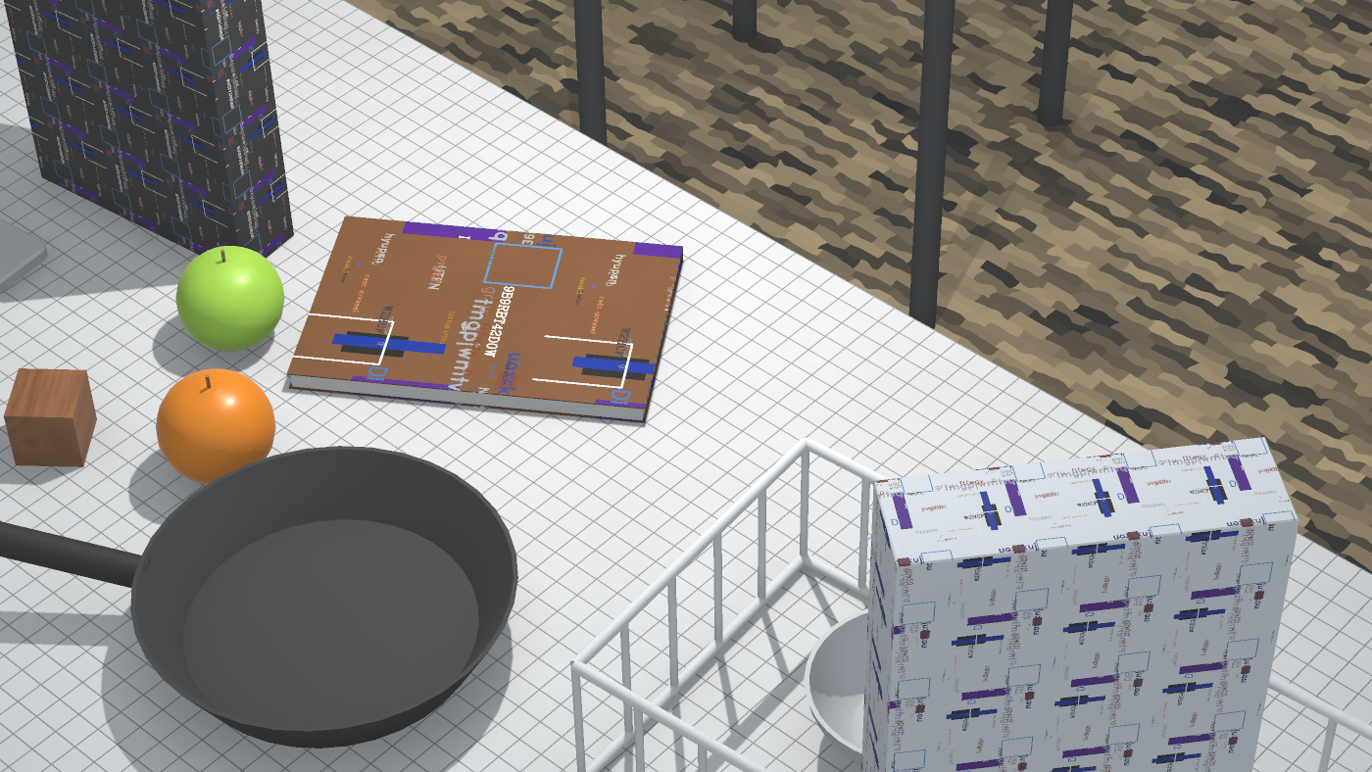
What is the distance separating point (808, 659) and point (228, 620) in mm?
373

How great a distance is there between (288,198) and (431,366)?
19.3 cm

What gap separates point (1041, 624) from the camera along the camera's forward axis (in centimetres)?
149.7

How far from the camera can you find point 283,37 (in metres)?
2.290

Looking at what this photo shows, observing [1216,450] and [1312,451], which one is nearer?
[1216,450]

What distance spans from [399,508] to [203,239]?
311mm

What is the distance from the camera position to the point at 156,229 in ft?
6.937

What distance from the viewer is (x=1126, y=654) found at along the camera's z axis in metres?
1.524

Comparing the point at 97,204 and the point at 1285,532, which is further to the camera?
the point at 97,204

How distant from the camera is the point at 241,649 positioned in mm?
1820

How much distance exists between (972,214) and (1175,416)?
368mm

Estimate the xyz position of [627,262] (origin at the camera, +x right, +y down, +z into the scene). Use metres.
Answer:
(-0.041, -0.088, 2.067)

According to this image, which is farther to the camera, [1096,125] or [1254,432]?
[1096,125]

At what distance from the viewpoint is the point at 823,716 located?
174.8 cm

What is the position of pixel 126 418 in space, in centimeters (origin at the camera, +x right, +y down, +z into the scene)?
(-38.0, 2.2, 197.8)

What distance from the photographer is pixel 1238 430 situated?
2918 mm

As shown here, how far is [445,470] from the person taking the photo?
1.874 meters

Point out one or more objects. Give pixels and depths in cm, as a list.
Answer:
- pan [312,592]: 185.4 cm
